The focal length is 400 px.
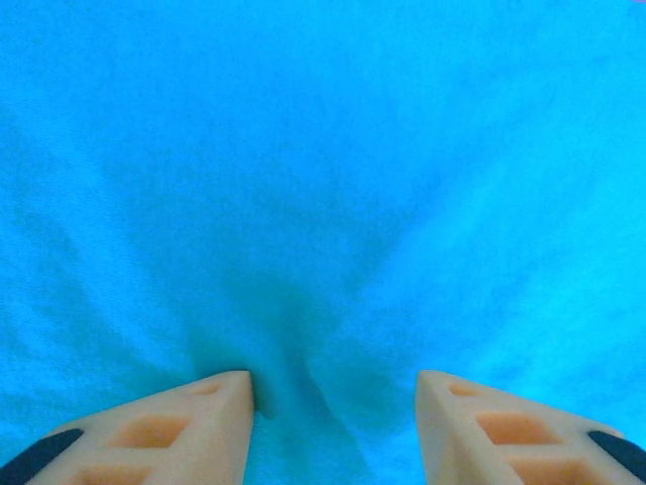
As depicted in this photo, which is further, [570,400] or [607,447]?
[570,400]

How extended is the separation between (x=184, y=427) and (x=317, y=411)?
3.8 cm

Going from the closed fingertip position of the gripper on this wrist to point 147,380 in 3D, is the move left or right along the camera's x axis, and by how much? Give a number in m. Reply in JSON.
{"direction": "left", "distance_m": 0.042}

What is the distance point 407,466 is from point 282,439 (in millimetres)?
34

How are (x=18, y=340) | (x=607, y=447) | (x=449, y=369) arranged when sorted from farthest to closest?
(x=449, y=369) > (x=18, y=340) > (x=607, y=447)

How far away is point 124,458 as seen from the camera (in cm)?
5.8

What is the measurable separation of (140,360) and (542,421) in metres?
0.081

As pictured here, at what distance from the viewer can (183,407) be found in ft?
0.235

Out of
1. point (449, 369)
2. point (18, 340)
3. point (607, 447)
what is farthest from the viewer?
point (449, 369)

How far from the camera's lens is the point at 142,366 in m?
0.089

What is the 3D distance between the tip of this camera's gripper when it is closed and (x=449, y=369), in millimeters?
32

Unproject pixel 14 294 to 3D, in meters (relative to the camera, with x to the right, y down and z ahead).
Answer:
(-0.065, 0.011, 0.081)

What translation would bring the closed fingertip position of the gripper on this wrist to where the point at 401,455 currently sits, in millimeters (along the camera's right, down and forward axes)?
(18, 20, 10)

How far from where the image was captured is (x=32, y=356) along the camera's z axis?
8.3cm

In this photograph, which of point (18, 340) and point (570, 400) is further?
point (570, 400)

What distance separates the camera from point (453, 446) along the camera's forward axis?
6.5cm

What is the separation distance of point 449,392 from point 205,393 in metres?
0.048

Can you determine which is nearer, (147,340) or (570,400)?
(147,340)

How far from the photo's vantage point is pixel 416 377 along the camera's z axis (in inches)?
3.94

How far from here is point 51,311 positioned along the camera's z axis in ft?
0.272

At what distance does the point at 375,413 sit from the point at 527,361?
1.70 inches

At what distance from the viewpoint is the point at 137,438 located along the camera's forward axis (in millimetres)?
70

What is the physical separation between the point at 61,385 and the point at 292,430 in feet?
0.174

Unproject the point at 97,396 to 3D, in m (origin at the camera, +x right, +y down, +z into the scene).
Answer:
(-0.051, 0.034, 0.087)

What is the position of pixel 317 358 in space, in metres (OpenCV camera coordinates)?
(-0.002, 0.027, 0.094)

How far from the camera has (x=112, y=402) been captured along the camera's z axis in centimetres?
8.8

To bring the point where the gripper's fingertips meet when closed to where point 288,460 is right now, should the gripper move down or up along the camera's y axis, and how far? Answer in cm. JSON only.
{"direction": "down", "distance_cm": 1.9}
